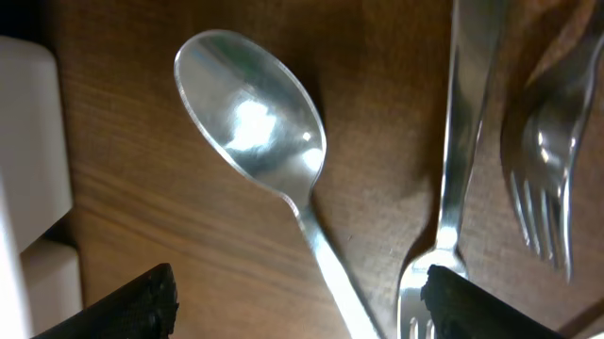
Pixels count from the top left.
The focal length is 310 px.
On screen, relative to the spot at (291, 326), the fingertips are higher.
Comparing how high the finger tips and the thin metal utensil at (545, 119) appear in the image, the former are lower.
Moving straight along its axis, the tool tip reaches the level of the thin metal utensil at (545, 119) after 1 inch.
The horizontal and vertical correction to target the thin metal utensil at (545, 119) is 3 inches to the right and 2 inches up.
